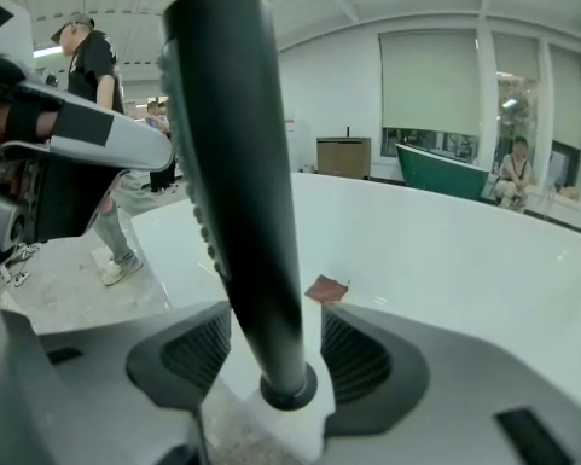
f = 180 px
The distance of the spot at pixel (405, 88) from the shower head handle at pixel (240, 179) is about 3.32m.
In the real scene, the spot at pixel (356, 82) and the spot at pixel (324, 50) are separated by 0.88m, point to point.
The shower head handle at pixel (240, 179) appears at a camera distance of 0.08m.
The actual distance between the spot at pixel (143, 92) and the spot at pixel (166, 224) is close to 4.78m.
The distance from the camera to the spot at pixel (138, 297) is 0.91m.
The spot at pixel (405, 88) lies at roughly 1.99m from the camera.
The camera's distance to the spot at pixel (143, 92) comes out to 2.60m.
